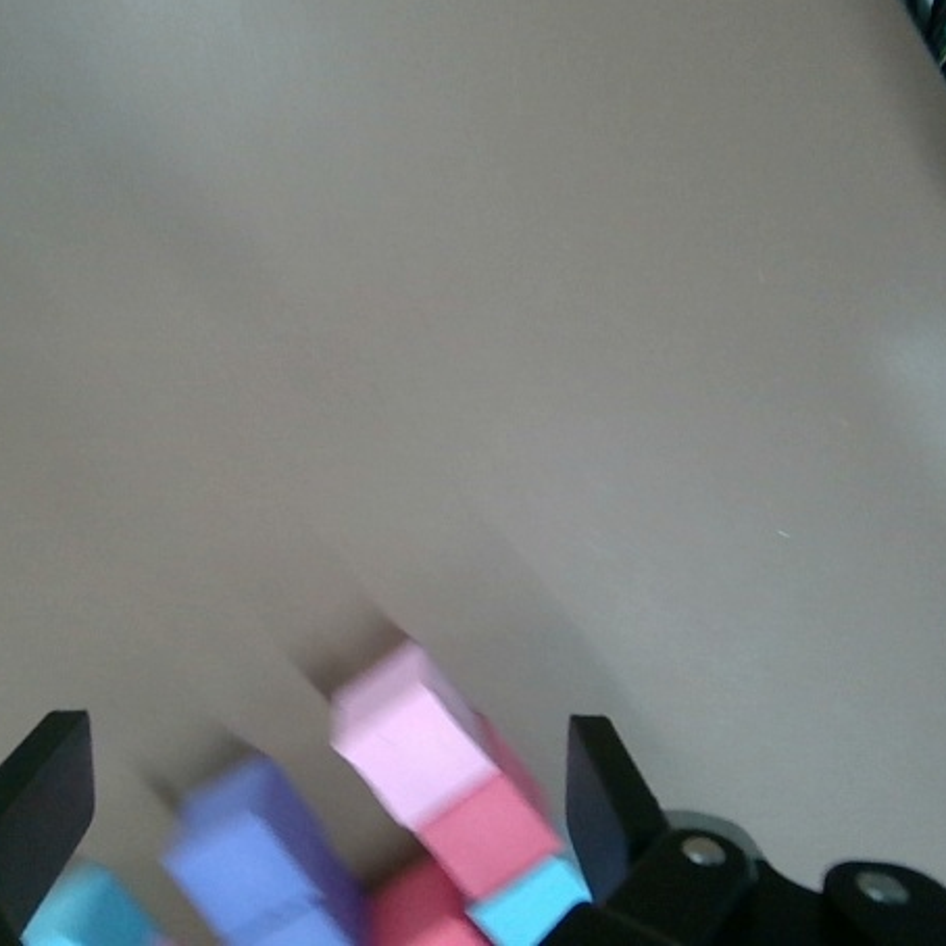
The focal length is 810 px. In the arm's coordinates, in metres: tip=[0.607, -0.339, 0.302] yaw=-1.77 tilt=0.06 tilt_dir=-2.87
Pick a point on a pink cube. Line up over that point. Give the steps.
Pink cube: at (417, 909)
Going straight down, the gripper lands at: (346, 486)
Error right in the picture ≈ 0.036 m
Error up in the picture ≈ -0.253 m
Picture right, in the arm's axes = (cos(yaw), sin(yaw)) = (cos(-1.77), sin(-1.77)) = (-0.198, -0.980)
Picture up, in the arm's axes = (-sin(yaw), cos(yaw)) = (0.980, -0.198)
Move = error right * picture right + error up * picture up = 0.036 * (-0.198, -0.980) + (-0.253) * (0.980, -0.198) = (-0.255, 0.015) m
New position = tip + move = (0.607, -0.339) + (-0.255, 0.015) = (0.352, -0.324) m
Distance to move = sqrt((-0.255)^2 + 0.015^2) = 0.255 m
Lined up before moving (within 0.02 m)? 0.255 >= 0.02, so no
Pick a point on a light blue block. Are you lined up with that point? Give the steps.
Light blue block: at (524, 913)
Going straight down, the gripper lands at: (346, 486)
Error right in the picture ≈ 0.090 m
Error up in the picture ≈ -0.222 m
Picture right, in the arm's axes = (cos(yaw), sin(yaw)) = (cos(-1.77), sin(-1.77)) = (-0.198, -0.980)
Picture up, in the arm's axes = (-sin(yaw), cos(yaw)) = (0.980, -0.198)
Move = error right * picture right + error up * picture up = 0.090 * (-0.198, -0.980) + (-0.222) * (0.980, -0.198) = (-0.235, -0.044) m
New position = tip + move = (0.607, -0.339) + (-0.235, -0.044) = (0.372, -0.383) m
Distance to move = sqrt((-0.235)^2 + (-0.044)^2) = 0.239 m
Lined up (within 0.02 m)? 0.239 >= 0.02, so no
